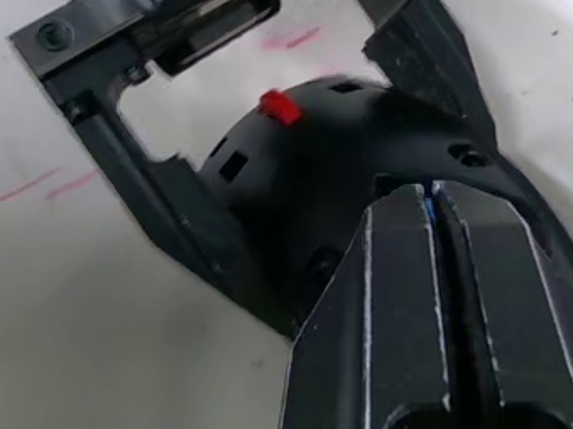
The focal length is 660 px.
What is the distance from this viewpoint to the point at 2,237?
0.199 meters

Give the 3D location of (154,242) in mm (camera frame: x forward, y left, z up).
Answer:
(138, 26, -5)

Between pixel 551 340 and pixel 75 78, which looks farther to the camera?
pixel 75 78

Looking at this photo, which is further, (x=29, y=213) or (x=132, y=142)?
(x=29, y=213)

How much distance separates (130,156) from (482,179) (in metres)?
0.071

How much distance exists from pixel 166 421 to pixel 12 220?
0.087 m

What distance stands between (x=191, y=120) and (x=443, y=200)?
13.5cm

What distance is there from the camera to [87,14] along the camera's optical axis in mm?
129

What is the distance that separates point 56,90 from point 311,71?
9.4 cm

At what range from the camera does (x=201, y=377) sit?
0.497 ft

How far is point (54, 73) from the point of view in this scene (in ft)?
0.428

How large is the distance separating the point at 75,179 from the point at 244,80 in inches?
2.34

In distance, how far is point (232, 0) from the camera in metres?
0.150

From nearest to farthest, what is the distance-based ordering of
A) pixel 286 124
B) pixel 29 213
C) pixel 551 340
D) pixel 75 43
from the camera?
pixel 551 340, pixel 75 43, pixel 286 124, pixel 29 213

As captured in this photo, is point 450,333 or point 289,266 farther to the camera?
point 289,266

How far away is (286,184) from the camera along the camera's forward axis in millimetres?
146

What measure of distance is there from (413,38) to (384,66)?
14 mm

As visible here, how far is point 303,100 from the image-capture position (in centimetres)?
16.3

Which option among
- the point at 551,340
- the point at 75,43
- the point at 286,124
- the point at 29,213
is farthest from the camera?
the point at 29,213

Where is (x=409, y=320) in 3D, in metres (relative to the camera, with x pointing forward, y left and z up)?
(0.064, -0.012, -0.010)

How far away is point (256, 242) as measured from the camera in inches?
5.67

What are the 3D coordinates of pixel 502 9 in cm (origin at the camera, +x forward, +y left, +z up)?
(20.2, -6.9, 6.6)

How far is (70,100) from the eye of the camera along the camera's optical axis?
0.133 metres
